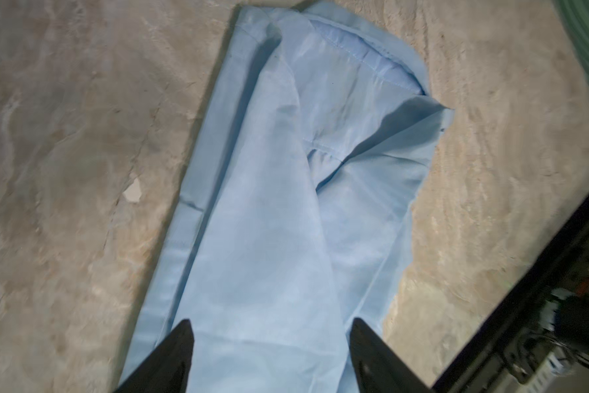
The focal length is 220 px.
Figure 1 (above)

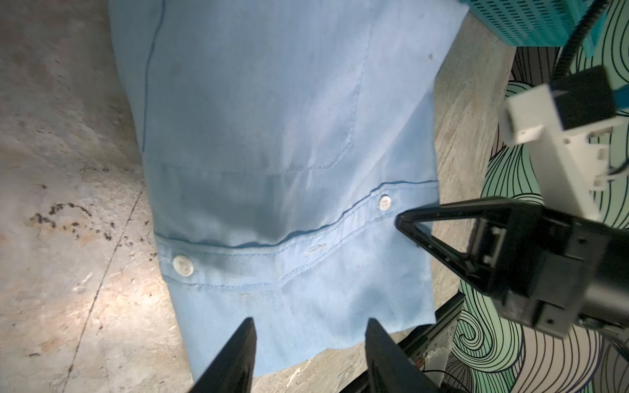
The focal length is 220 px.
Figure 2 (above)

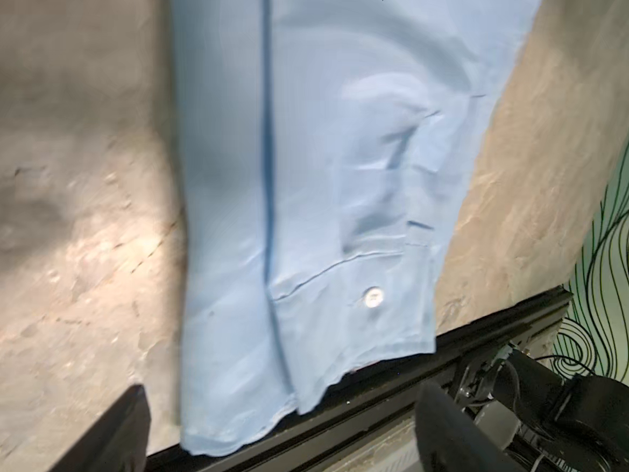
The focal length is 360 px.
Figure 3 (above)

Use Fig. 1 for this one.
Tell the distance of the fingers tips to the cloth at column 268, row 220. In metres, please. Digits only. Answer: 0.116
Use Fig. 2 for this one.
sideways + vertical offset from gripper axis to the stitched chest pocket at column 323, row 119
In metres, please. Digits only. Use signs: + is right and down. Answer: 0.008, -0.072
